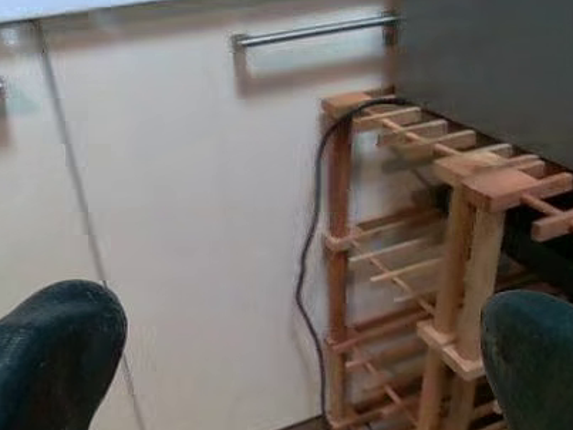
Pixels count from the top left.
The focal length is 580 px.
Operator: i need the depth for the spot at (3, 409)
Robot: 0.061 m
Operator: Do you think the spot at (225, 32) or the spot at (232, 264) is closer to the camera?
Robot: The spot at (225, 32)
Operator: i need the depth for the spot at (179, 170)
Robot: 0.661 m
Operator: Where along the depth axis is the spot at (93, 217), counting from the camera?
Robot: 0.640 m
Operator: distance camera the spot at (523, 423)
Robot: 0.089 m
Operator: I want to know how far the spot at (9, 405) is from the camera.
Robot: 0.061 m
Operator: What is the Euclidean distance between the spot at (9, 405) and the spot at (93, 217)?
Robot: 0.608 m
